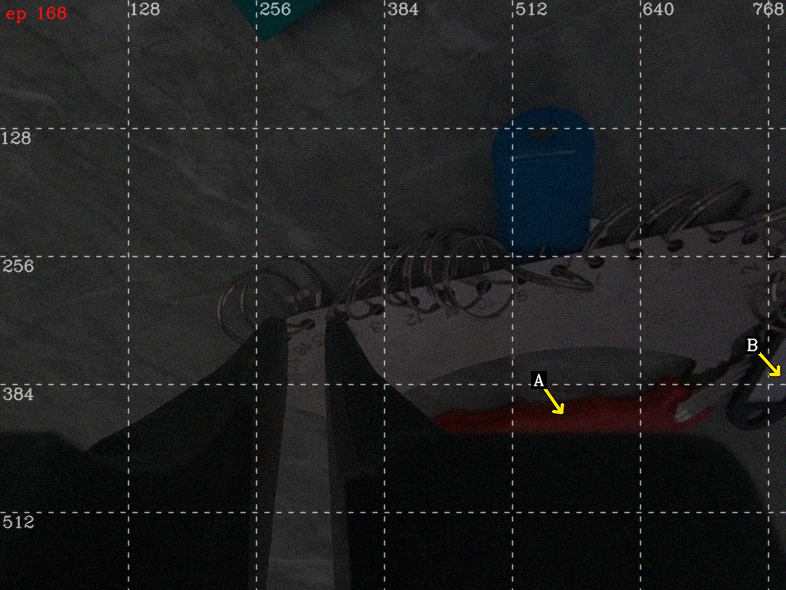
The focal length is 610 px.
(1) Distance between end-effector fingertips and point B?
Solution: 144 mm
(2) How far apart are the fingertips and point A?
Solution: 100 mm
